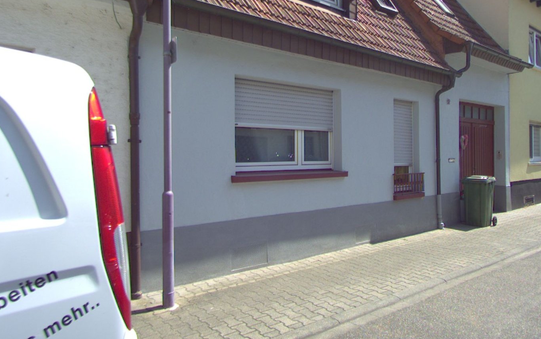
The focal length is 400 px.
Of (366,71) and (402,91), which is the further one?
(402,91)

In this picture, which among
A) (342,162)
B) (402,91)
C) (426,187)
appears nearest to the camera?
(342,162)

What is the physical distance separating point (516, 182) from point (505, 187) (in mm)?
640

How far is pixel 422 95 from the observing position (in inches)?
319

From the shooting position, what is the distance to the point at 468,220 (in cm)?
899

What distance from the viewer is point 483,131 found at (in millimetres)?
10507

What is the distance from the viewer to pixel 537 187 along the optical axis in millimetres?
12412

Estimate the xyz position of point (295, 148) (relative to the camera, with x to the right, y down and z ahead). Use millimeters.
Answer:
(400, -322, 6262)

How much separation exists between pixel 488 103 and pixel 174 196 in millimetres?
9413

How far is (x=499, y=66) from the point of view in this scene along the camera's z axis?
33.2 ft

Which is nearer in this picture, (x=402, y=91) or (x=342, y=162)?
(x=342, y=162)

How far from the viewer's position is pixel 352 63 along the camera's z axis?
631cm

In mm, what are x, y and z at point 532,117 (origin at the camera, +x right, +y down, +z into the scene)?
(7880, -1519, 11905)

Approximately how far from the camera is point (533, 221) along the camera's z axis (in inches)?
369

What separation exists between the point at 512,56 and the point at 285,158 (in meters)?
6.90

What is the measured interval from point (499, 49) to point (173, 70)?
25.6 feet

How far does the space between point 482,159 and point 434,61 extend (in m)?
3.95

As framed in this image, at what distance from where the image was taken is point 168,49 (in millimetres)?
4054

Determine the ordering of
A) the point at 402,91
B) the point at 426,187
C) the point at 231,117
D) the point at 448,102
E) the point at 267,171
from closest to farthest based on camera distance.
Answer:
1. the point at 231,117
2. the point at 267,171
3. the point at 402,91
4. the point at 426,187
5. the point at 448,102

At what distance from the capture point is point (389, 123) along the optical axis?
291 inches

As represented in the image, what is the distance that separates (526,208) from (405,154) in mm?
5634

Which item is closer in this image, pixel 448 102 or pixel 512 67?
pixel 448 102

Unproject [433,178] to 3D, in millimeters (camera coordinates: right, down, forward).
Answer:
(3455, 187, 8419)
